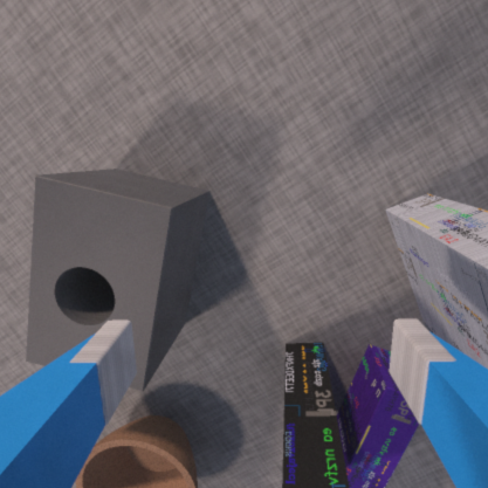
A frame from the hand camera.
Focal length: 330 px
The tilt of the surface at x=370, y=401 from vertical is 0 degrees.
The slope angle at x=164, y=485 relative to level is 61 degrees.
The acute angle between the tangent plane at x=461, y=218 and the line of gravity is 0 degrees.
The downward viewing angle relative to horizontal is 73 degrees.
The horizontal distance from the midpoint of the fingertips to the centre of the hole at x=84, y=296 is 3.6in.
